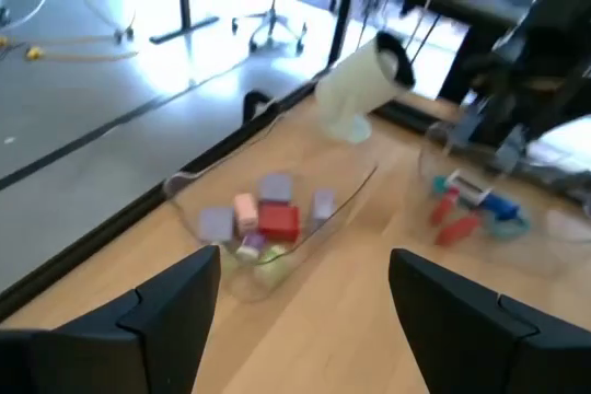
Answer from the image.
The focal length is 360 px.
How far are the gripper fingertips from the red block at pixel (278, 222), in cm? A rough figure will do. Around 39 centimetres to the red block at pixel (278, 222).
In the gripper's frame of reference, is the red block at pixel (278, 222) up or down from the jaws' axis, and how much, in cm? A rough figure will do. For the arm to point straight at the red block at pixel (278, 222), its up/down shift in the tool frame is 14 centimetres down.
